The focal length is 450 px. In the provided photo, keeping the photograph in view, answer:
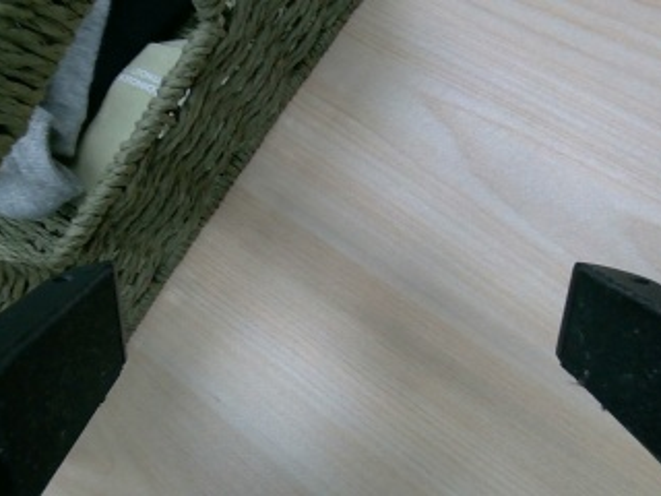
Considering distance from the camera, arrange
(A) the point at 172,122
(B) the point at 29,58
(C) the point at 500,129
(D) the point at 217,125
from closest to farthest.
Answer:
1. (B) the point at 29,58
2. (A) the point at 172,122
3. (D) the point at 217,125
4. (C) the point at 500,129

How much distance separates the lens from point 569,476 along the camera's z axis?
16.1 cm

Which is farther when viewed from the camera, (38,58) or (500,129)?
(500,129)

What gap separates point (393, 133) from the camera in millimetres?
182

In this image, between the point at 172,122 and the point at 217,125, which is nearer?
the point at 172,122

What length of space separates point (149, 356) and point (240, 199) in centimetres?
7.8

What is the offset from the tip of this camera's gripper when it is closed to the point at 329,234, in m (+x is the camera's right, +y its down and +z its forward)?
(-0.002, -0.012, 0.069)

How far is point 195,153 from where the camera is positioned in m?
0.15

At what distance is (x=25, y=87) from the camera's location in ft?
0.27

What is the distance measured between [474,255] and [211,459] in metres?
0.13

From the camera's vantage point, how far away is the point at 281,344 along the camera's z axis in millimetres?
180

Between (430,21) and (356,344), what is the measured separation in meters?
0.13

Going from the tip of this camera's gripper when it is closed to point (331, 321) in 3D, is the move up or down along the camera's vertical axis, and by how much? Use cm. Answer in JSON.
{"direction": "down", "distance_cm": 2.2}

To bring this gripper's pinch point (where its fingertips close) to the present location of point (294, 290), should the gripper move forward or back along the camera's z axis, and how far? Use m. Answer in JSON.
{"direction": "forward", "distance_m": 0.069}

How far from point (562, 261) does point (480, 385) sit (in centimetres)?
5.4

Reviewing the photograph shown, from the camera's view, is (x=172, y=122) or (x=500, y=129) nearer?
(x=172, y=122)

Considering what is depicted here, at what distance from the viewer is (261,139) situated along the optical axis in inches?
7.33

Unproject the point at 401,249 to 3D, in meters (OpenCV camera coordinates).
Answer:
(0.027, 0.000, 0.177)

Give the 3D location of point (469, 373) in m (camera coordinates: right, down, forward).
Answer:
(0.051, 0.046, 0.169)

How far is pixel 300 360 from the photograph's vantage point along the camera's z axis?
0.18 metres

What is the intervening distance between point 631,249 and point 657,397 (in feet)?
0.36

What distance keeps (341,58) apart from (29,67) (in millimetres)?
131

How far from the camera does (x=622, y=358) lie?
0.263 ft

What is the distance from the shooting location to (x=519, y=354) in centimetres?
16.7

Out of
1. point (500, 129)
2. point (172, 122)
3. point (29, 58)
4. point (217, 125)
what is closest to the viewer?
point (29, 58)

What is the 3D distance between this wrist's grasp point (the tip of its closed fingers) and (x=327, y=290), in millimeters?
68

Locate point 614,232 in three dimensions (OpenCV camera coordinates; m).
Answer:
(0.101, -0.006, 0.167)
